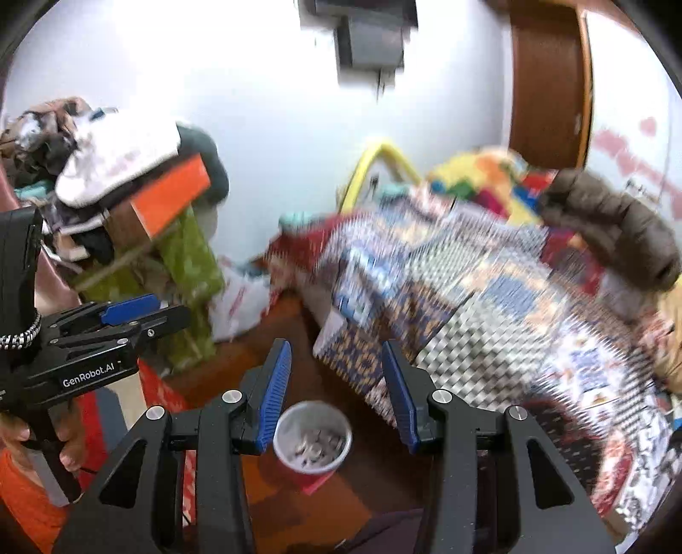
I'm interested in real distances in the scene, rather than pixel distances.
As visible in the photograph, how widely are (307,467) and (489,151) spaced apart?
1331 mm

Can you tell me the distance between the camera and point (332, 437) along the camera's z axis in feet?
2.196

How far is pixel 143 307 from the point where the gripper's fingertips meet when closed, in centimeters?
17.1

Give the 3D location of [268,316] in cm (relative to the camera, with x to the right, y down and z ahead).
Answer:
(-27.7, 15.0, 110.7)

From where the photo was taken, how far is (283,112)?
994mm

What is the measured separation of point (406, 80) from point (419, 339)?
5.149ft

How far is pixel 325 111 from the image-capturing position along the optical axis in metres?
1.093

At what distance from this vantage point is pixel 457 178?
83.2cm

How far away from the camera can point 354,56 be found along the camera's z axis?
35.53 inches

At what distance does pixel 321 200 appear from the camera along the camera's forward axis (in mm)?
1369

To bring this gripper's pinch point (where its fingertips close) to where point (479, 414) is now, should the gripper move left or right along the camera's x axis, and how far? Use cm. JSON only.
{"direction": "right", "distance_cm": 4.7}

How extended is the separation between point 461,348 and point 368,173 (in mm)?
1301

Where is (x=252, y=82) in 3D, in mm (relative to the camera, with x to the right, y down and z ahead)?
(-337, -843, 834)

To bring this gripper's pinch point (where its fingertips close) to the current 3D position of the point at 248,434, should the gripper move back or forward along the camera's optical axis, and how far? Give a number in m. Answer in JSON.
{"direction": "back", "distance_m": 0.062}

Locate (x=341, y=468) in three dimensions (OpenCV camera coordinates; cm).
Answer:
(2.6, 53.9, 62.2)

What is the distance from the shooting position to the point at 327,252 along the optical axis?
1.875 feet

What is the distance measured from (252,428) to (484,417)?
0.245ft

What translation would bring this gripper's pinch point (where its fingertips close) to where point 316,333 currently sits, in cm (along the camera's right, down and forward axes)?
(-6.0, 14.6, 80.1)

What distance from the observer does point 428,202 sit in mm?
851

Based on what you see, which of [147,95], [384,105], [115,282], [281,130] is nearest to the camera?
[115,282]

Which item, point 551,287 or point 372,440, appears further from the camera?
point 372,440

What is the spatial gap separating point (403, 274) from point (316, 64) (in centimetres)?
110.4

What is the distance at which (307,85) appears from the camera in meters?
0.968

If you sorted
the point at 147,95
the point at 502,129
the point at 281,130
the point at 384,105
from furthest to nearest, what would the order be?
1. the point at 502,129
2. the point at 384,105
3. the point at 281,130
4. the point at 147,95

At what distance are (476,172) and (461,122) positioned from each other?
1.374m

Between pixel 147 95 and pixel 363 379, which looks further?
pixel 147 95

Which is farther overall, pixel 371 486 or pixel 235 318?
pixel 235 318
